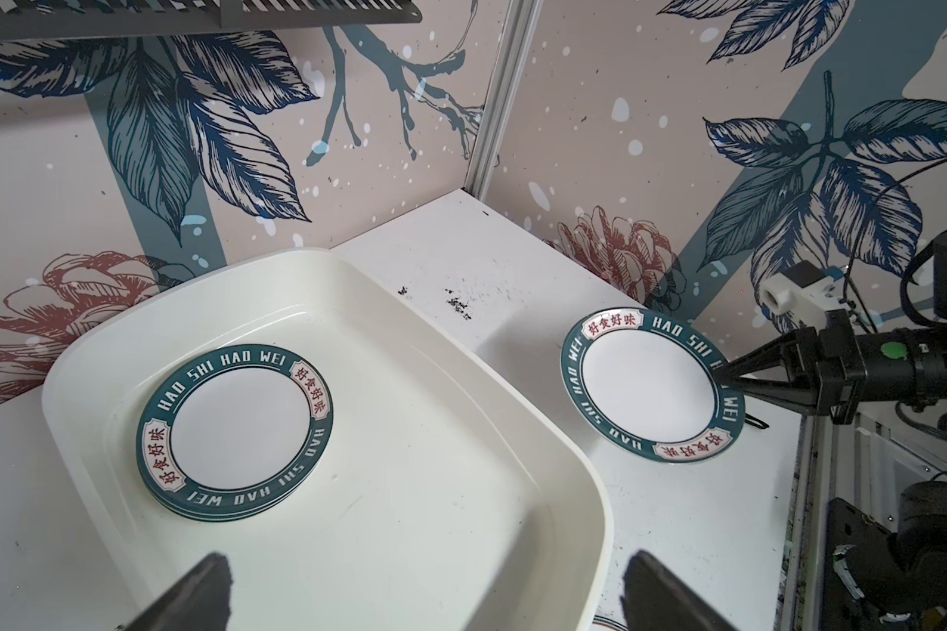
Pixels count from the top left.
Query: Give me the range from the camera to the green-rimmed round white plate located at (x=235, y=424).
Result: 41.4 cm
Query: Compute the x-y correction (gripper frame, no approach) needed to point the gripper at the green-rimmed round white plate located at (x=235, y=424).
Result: left 19.5 cm, down 17.1 cm
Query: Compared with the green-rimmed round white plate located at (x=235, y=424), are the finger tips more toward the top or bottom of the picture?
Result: bottom
